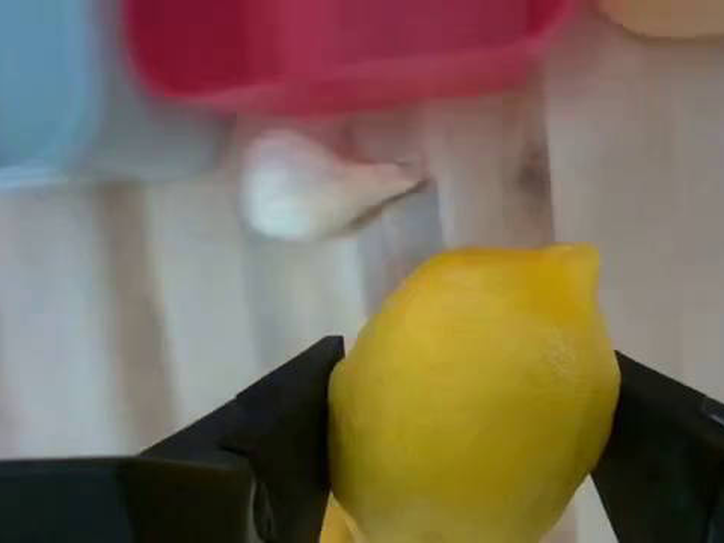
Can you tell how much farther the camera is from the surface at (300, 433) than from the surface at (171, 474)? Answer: 3 cm behind.
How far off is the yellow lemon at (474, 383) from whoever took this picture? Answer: Its depth is about 7 cm.
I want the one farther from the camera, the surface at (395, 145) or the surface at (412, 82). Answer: The surface at (395, 145), I'd say.
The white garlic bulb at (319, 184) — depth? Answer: Somewhere near 17 cm.
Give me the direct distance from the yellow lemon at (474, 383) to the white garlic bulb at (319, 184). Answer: About 11 cm apart.
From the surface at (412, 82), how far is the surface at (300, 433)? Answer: Looks like 11 cm.
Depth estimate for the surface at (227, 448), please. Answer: Roughly 6 cm from the viewpoint.
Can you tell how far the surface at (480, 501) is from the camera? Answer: Approximately 7 cm.
